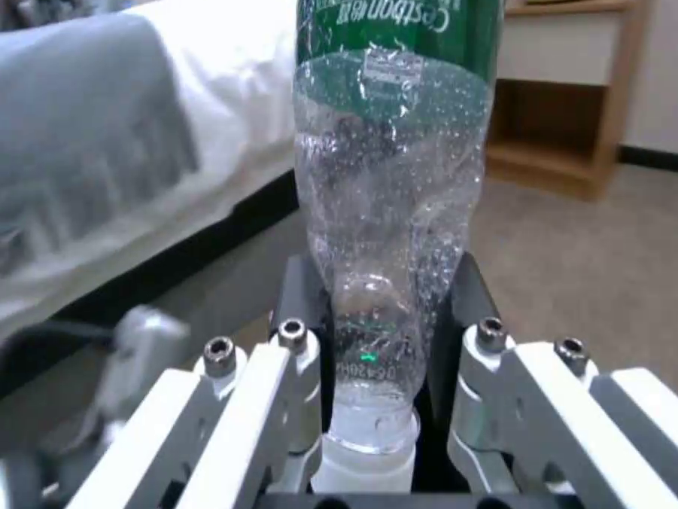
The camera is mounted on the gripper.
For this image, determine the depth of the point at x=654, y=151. 128.3 cm
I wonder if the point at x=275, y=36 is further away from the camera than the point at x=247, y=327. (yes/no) No
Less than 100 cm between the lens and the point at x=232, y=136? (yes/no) Yes
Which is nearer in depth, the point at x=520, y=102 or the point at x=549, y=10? The point at x=549, y=10
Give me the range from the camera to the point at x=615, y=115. 117.2 cm
